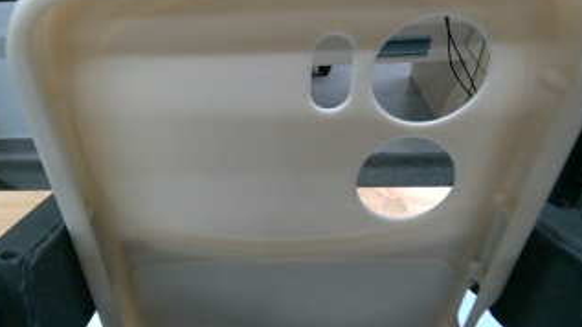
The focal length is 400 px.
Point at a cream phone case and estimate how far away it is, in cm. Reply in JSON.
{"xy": [302, 175], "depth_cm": 7.0}
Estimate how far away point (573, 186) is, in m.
1.195
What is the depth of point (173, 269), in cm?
8.1
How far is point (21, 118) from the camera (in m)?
1.559
